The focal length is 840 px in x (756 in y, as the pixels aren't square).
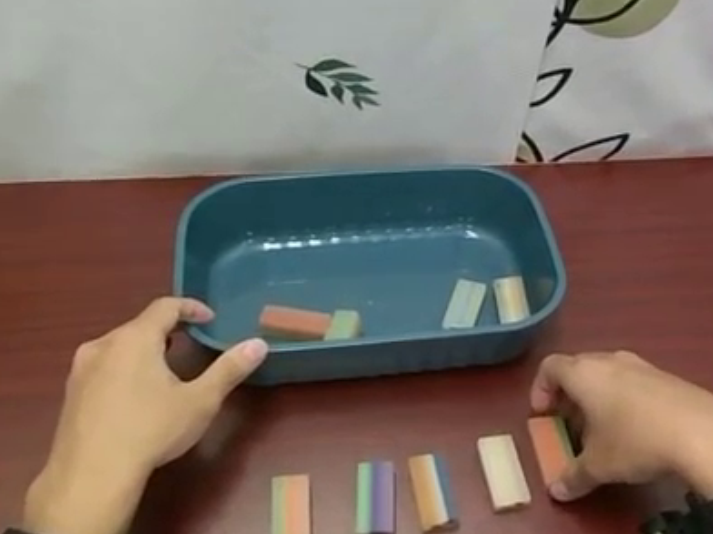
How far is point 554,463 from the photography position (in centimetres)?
48.9

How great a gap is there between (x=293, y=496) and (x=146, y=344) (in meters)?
0.126

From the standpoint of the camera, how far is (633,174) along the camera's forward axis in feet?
2.345

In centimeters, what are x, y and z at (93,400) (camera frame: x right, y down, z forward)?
(-12.6, 7.2, 42.7)

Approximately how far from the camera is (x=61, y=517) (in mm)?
393

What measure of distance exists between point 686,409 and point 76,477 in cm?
28.8

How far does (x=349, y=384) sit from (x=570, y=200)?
279mm

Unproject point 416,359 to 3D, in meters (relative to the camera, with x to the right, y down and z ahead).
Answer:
(0.038, 0.064, 0.526)

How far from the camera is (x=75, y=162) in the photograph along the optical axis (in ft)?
2.206

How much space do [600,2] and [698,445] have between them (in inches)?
14.02

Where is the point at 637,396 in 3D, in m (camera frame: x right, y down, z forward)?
(0.143, 0.074, 0.418)

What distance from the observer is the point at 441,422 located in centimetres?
53.0

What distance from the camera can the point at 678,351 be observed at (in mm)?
557

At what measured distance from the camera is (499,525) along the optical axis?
481mm

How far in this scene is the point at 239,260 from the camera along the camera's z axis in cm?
59.7

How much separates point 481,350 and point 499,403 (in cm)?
4.6

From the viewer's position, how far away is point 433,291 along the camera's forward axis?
0.584m
